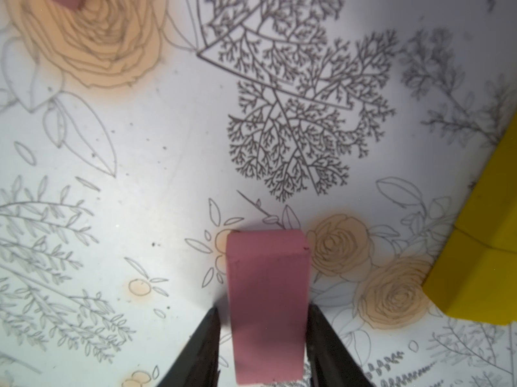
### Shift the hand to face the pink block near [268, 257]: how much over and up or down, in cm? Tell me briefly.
Slide 0.2 centimetres right and 3.9 centimetres up.

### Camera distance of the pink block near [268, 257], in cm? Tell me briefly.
That's 7.2 centimetres.

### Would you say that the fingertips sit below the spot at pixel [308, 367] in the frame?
No.

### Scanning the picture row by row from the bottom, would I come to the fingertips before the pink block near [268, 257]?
Yes.

